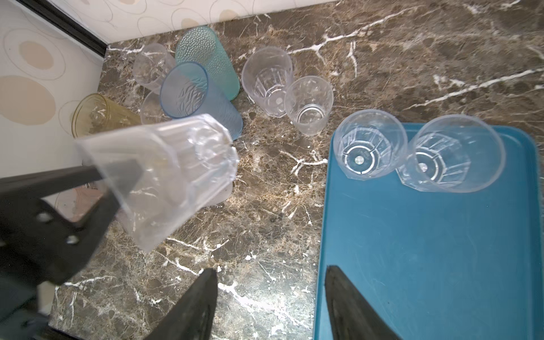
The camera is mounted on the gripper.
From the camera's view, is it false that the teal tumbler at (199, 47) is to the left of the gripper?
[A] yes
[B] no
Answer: B
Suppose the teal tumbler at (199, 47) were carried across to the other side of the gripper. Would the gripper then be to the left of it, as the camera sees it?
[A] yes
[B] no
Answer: A
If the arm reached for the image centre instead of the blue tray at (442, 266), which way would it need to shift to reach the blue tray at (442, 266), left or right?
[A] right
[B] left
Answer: A
